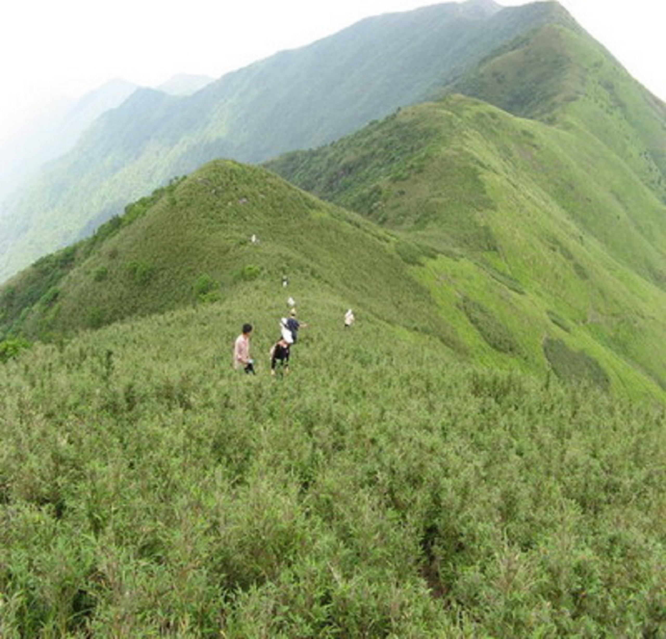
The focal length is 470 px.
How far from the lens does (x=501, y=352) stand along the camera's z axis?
5678 centimetres

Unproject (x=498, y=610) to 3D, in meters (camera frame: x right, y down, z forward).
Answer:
(1.77, 3.11, 5.04)

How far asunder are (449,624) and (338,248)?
160 feet

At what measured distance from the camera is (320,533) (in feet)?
19.7

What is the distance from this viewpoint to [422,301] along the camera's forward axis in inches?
2106

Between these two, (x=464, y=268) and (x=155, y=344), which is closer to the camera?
(x=155, y=344)

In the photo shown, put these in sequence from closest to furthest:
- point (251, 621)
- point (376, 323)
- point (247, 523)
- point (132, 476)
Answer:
point (251, 621) < point (247, 523) < point (132, 476) < point (376, 323)

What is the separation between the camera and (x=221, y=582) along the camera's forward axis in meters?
5.30

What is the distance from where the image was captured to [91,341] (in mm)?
22828

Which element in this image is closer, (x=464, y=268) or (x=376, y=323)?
(x=376, y=323)

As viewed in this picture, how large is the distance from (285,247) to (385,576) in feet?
133

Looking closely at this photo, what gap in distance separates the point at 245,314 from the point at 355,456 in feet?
59.6

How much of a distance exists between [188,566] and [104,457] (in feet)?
12.5

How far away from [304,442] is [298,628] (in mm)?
4839

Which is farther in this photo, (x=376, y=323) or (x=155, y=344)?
(x=376, y=323)

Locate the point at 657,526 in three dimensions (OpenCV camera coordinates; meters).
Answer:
(5.98, 3.81, 8.70)

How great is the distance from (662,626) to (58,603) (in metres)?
6.40

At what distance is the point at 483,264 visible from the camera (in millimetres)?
78312

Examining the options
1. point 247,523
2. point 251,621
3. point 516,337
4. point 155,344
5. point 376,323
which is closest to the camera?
point 251,621

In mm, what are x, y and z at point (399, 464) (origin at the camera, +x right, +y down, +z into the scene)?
(1231, 2676, 8672)

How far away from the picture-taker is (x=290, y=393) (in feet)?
41.8

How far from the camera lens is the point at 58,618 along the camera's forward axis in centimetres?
437

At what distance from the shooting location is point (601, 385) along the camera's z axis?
219 ft
